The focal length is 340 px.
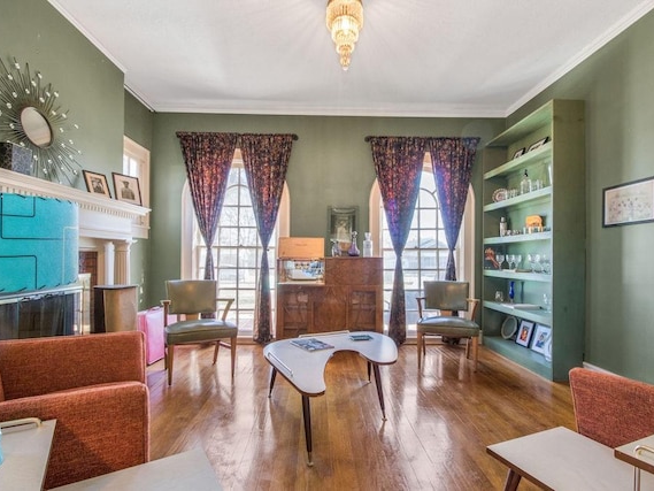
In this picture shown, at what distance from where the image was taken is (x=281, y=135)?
4485 millimetres

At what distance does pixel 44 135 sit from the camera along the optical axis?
2.55 m

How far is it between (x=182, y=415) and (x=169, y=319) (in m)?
1.75

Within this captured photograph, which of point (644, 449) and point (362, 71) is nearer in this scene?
point (644, 449)

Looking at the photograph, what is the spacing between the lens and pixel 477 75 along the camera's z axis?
3761 mm

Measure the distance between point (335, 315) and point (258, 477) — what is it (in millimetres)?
2464

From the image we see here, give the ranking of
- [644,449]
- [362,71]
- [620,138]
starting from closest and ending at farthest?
[644,449] < [620,138] < [362,71]

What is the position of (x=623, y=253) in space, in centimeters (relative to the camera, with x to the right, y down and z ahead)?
(250, 7, 290)

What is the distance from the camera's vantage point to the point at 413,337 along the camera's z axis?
15.2 feet

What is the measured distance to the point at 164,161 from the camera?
14.9 ft

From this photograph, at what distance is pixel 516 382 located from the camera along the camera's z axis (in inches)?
125

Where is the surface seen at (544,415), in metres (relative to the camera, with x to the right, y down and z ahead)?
(1.59, 1.24, 2.51)

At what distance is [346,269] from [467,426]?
219 cm

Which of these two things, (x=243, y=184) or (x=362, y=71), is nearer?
(x=362, y=71)

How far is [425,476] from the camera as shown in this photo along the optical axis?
1.80m

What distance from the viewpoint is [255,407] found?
2.59 metres

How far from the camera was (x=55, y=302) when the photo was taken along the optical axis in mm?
2535

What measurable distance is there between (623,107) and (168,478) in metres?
3.98

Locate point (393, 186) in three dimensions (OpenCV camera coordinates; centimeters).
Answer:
(87, -77, 449)

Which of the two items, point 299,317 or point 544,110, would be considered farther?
point 299,317

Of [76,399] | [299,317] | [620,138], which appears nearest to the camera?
[76,399]

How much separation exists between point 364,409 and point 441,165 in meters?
3.27

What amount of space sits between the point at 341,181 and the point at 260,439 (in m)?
3.29
